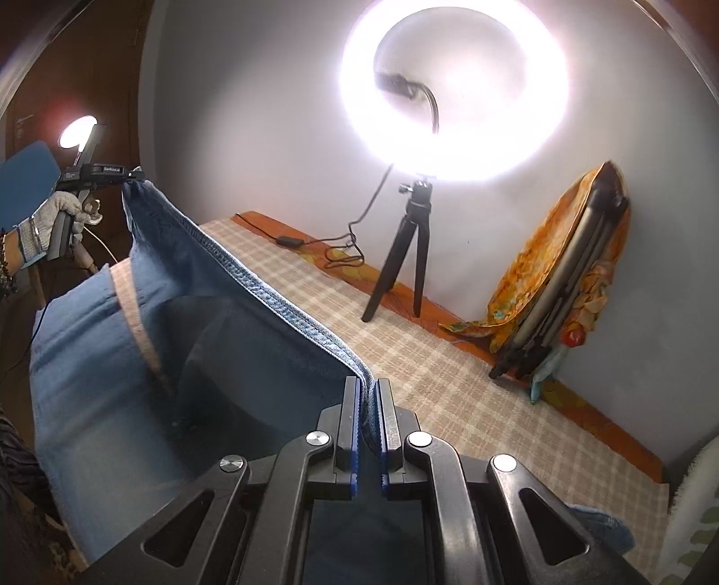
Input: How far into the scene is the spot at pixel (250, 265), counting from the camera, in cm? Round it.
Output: 46
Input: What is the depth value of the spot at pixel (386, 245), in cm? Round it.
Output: 44
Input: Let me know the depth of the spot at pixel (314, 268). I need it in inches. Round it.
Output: 19
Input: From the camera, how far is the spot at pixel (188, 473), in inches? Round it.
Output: 8
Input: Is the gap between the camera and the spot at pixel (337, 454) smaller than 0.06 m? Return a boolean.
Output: false
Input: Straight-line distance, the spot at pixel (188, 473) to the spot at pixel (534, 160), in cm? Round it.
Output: 52
